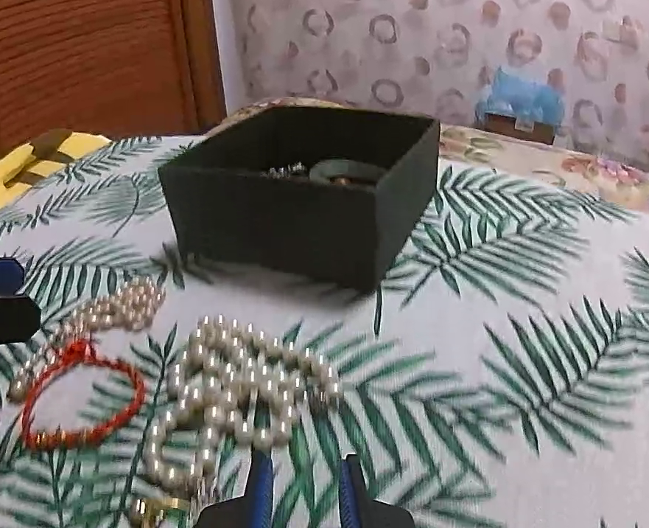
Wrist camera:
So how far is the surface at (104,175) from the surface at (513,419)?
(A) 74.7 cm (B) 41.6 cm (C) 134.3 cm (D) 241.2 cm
(B)

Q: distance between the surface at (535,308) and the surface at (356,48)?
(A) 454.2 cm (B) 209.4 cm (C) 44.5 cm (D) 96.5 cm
(B)

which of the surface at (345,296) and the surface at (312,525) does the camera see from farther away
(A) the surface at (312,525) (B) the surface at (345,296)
(B)

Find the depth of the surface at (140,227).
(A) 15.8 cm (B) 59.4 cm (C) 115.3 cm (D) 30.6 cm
(D)

